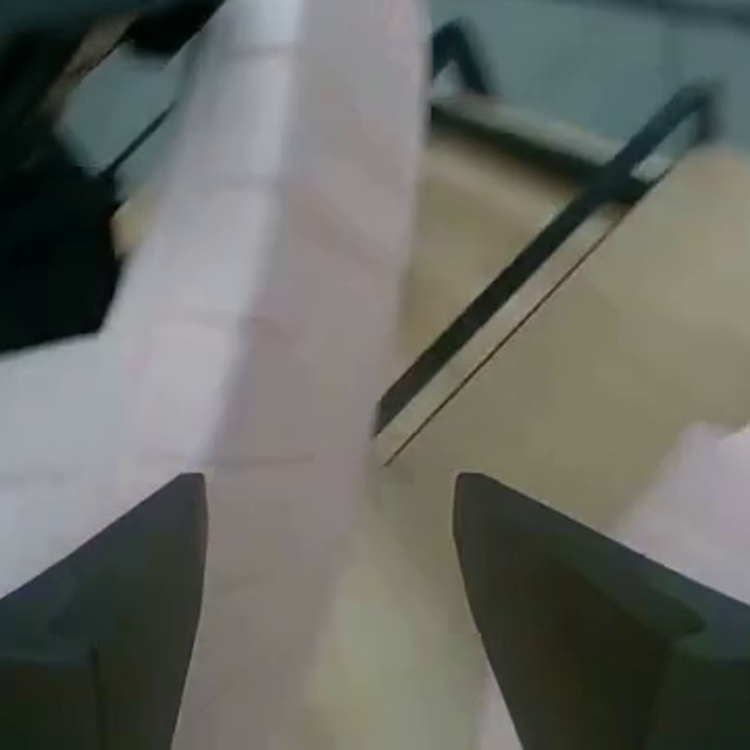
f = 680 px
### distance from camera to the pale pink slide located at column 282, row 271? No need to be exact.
5 inches

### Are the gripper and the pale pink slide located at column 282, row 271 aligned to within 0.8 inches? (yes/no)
no

